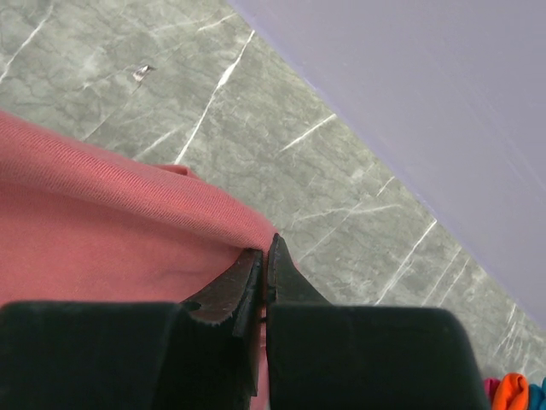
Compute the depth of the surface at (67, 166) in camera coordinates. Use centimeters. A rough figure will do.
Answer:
12 centimeters.
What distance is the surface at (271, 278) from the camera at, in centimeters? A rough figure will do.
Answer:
10 centimeters.
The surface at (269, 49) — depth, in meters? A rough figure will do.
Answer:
0.26 meters.
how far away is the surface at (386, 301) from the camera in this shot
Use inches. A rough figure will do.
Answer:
11 inches.
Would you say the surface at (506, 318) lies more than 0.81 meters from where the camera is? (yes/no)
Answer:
No.
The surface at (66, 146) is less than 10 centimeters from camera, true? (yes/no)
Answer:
No.
